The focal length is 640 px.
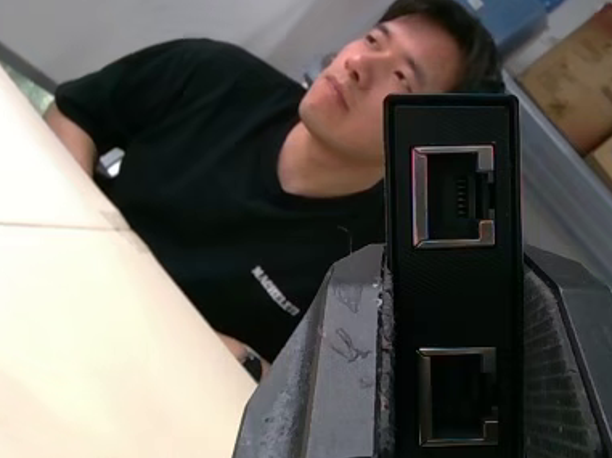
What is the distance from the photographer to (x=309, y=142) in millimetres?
843

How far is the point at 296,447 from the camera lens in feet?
0.205

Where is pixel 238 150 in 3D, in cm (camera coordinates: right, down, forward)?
(-8.8, -10.6, 86.8)

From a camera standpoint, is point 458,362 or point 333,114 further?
point 333,114

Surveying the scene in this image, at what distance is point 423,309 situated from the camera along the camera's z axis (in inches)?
3.44

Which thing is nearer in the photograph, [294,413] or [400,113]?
[294,413]

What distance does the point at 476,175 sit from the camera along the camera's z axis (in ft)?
0.293

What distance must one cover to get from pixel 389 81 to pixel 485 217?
0.729 m

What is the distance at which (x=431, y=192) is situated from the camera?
0.090 m

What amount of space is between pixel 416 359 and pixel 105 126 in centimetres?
87.6

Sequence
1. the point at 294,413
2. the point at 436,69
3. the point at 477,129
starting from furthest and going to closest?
the point at 436,69
the point at 477,129
the point at 294,413

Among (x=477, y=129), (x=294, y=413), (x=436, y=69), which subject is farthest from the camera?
(x=436, y=69)

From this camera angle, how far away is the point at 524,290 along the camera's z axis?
8.6 centimetres

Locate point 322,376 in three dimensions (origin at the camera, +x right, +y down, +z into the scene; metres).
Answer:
(0.002, 0.015, 0.067)

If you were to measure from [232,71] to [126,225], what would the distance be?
10.34 inches

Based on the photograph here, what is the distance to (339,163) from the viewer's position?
837 mm

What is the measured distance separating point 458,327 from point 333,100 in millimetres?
739

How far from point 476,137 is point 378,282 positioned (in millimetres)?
27

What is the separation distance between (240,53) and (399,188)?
2.847 feet

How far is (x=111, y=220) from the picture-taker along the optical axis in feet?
2.389

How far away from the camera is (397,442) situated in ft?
0.288

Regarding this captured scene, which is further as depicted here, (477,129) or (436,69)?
(436,69)

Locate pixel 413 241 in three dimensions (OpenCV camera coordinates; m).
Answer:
(0.015, 0.002, 0.089)
